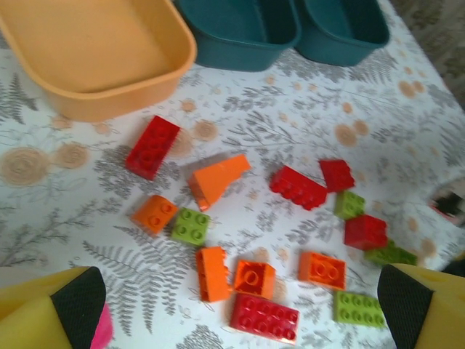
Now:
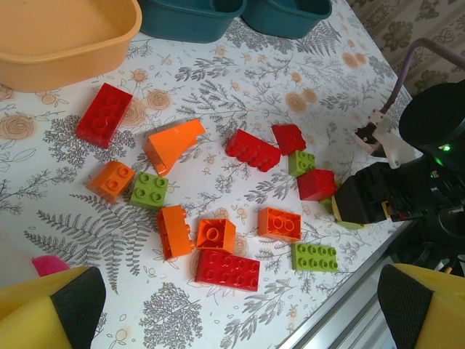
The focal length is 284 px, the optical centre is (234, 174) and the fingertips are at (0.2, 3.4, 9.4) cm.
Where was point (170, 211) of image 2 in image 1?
[210, 252]
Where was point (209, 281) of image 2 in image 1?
[245, 329]
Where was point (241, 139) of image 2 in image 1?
[287, 176]
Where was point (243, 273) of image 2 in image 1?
[280, 323]
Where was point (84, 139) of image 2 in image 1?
[132, 171]
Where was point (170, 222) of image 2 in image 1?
[209, 263]
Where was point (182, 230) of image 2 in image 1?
[221, 273]
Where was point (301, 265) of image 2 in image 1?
[343, 316]
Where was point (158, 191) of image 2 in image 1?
[198, 229]
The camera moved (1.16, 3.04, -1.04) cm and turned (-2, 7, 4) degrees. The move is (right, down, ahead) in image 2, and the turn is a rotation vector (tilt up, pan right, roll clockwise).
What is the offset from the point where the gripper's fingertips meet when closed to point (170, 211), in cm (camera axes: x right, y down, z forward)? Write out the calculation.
Same point in image 1: (210, 252)
Lens distortion: small
Corrected for the turn = (210, 252) rotated by (2, -7, -4) degrees = (180, 245)
Disparity in y = 245 - 211 = 34 px
Pixels from centre = 245 - 174 = 71 px
Depth = (focal length * move down - pixels from centre * move ahead) / disparity = (284 * 3.04 - 71 * (-1.04)) / 34 = (863.36 - (-73.84)) / 34 = 937.2 / 34 = 27.6 cm
Right of the camera = (x - centre x) * depth / focal length = (170 - 234) * 27.6 / 284 = -6.2 cm
Down from the camera = (y - centre y) * depth / focal length = (211 - 174) * 27.6 / 284 = 3.6 cm
Offset = (right, down, depth) - fingertips = (-6.2, 3.6, 27.6) - (0.2, 3.4, 9.4) = (-6.4, 0.2, 18.2) cm
Between the fingers? no
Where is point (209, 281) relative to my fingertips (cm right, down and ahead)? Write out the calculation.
Same point in image 1: (245, 329)
Lens distortion: small
Corrected for the turn = (245, 329) rotated by (2, -7, -4) degrees = (221, 317)
Disparity in y = 317 - 281 = 36 px
Pixels from centre = 317 - 174 = 143 px
Depth = (focal length * move down - pixels from centre * move ahead) / disparity = (284 * 3.04 - 143 * (-1.04)) / 36 = (863.36 - (-148.72)) / 36 = 1012.08 / 36 = 28.1 cm
Right of the camera = (x - centre x) * depth / focal length = (209 - 234) * 28.1 / 284 = -2.5 cm
Down from the camera = (y - centre y) * depth / focal length = (281 - 174) * 28.1 / 284 = 10.6 cm
Offset = (right, down, depth) - fingertips = (-2.5, 10.6, 28.1) - (0.2, 3.4, 9.4) = (-2.7, 7.2, 18.7) cm
Between the fingers? no
